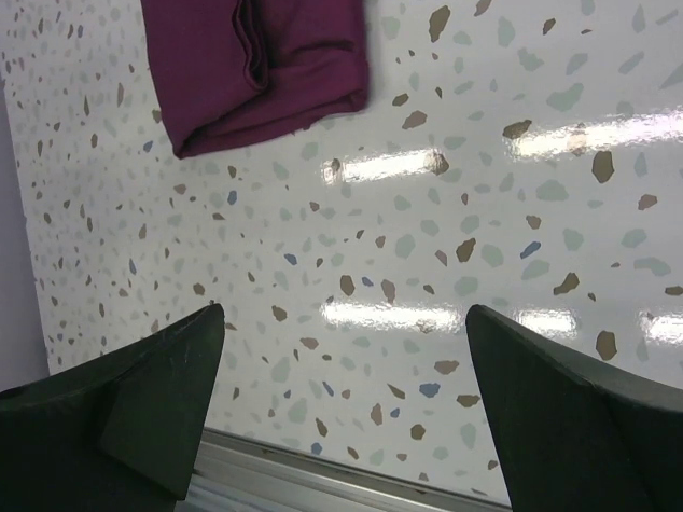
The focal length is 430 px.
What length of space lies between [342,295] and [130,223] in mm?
310

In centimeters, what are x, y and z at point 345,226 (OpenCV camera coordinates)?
(0.3, -2.5, 37.0)

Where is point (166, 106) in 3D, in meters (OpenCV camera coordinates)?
(-0.181, -0.155, 0.441)

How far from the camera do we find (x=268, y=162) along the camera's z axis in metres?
0.41

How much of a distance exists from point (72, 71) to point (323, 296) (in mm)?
465

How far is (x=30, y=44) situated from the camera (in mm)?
601

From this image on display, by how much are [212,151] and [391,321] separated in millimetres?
252

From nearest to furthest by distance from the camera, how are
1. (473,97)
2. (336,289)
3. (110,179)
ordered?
(473,97) < (336,289) < (110,179)

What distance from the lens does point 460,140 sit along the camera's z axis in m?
0.31

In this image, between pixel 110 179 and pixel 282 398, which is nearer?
pixel 282 398

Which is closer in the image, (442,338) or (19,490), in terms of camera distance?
(19,490)

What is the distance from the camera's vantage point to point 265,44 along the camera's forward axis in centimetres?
36.6

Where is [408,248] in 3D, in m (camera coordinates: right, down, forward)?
(0.054, -0.006, 0.342)

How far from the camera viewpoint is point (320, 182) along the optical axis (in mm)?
378

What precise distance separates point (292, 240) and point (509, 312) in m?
0.20

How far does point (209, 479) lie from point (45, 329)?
1.298 feet

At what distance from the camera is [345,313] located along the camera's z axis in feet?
1.25

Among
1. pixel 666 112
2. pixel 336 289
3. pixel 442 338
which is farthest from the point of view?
pixel 336 289

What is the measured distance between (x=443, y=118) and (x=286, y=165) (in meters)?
0.15

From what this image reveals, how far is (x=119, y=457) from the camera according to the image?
81mm

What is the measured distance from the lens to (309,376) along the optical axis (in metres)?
0.41

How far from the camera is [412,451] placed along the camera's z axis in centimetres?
36.2

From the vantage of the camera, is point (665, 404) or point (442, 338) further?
point (442, 338)
